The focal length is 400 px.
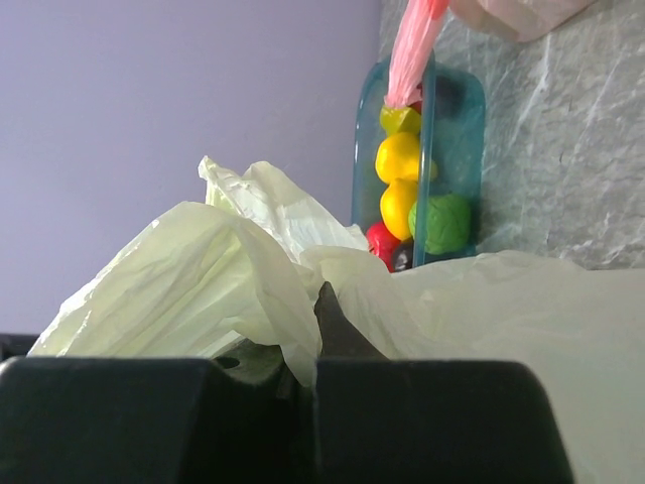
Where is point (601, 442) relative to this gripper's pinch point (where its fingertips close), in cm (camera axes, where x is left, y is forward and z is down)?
(-16.5, 8.2, 10.1)

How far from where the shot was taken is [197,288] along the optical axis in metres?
0.108

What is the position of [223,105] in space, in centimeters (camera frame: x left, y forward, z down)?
(20.4, 75.4, -25.7)

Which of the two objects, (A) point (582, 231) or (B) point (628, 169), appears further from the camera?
(A) point (582, 231)

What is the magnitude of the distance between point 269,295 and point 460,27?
49.6 cm

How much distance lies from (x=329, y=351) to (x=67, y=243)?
2.706 feet

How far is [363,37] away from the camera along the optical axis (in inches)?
30.53

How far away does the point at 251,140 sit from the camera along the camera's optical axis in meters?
0.775

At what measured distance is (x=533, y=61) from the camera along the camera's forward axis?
355 millimetres

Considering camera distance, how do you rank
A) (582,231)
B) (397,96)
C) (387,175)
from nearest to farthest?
(582,231) < (397,96) < (387,175)

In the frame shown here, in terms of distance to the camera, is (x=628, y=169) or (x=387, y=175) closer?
(x=628, y=169)

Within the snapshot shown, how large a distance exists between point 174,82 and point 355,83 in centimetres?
34.4

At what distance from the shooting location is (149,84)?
72.3cm

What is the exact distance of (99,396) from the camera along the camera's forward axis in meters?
0.032

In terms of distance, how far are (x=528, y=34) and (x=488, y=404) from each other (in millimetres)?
407

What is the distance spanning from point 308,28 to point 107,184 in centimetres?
48.2

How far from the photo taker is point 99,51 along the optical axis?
69.7 cm

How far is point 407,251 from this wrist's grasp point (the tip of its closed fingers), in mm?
357

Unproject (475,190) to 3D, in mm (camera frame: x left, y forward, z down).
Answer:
(-159, 432, -54)

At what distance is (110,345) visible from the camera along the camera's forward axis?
0.099 m

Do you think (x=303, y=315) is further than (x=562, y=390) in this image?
No

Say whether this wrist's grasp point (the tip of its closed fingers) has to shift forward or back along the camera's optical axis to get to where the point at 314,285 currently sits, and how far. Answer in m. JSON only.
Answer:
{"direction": "back", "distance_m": 0.021}

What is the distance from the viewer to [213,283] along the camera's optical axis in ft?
0.355

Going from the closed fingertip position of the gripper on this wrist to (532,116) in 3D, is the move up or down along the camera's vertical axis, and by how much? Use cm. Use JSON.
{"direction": "up", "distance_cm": 13.0}

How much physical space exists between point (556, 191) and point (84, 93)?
765 mm

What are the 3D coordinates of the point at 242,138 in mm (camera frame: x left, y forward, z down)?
(171, 772, -197)

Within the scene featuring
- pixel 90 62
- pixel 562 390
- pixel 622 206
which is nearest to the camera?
pixel 562 390
